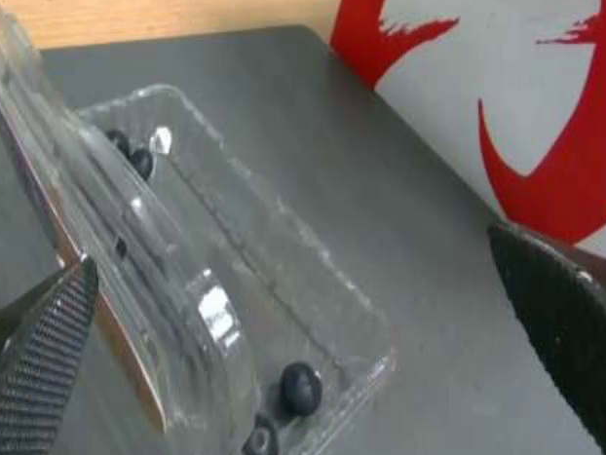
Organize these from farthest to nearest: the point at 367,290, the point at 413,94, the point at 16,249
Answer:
the point at 413,94 > the point at 367,290 > the point at 16,249

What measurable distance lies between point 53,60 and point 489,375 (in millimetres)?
310

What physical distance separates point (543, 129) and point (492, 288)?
93 millimetres

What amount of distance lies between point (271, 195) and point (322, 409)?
0.107m

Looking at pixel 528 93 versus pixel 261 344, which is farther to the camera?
pixel 528 93

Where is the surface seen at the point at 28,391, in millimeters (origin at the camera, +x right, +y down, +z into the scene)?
(-51, 23, 83)

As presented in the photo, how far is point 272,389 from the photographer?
0.216 metres

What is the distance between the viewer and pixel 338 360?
23.4cm

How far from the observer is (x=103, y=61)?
0.324 meters

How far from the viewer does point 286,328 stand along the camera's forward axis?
237mm

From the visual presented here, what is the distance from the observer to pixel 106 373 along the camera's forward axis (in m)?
0.194

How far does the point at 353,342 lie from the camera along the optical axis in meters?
0.243

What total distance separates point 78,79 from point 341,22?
0.857 feet

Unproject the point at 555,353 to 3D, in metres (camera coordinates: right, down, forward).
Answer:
(0.051, 0.019, 0.104)

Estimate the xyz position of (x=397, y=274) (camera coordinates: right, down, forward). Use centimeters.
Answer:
(5.3, 2.0, 28.2)

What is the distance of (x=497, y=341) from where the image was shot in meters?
0.277

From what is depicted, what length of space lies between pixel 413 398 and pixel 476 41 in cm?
21.1

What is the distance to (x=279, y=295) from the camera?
0.247 meters

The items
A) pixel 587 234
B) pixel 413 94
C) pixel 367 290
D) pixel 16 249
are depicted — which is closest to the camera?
pixel 16 249

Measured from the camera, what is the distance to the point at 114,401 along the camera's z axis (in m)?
0.188

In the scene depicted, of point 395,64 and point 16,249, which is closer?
point 16,249

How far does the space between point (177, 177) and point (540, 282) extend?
21.3 cm

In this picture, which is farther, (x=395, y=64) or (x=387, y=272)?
(x=395, y=64)
